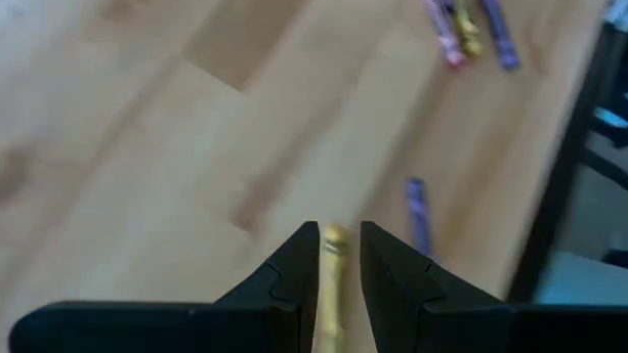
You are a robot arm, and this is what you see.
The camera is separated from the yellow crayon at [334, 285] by 169 mm.
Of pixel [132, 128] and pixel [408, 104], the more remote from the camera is pixel [408, 104].
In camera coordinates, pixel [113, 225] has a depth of 157 mm.
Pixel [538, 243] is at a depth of 196 mm.
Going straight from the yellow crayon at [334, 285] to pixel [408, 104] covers 114 mm.
